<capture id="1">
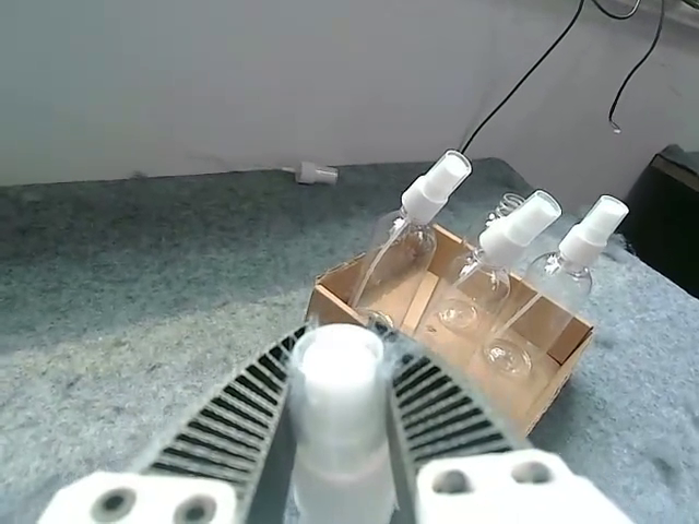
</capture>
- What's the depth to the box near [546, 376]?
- about 14.5 in
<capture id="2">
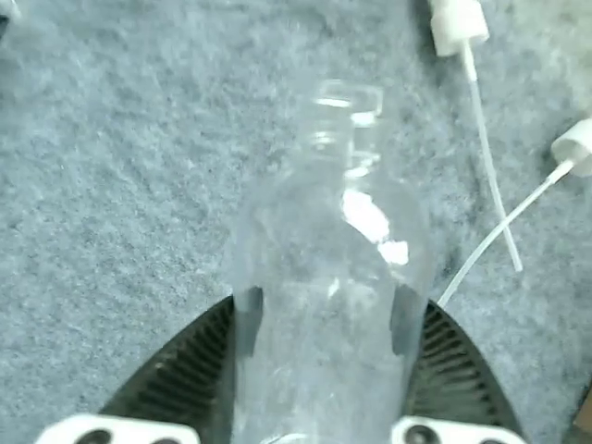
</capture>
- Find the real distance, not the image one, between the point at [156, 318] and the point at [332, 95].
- about 5.0 in
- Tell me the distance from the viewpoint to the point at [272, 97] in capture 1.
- about 18.1 in
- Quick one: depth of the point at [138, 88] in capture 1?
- about 15.3 in
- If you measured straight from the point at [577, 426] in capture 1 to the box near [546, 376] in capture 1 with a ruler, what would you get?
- about 1.6 in
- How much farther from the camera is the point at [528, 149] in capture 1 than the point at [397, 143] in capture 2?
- 21.4 in
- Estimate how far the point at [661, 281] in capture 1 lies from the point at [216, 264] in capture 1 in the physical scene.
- about 18.8 in
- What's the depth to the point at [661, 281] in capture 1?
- about 21.5 in
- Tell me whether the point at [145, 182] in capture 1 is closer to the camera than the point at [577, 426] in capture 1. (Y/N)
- N
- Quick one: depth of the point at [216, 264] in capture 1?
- about 14.5 in
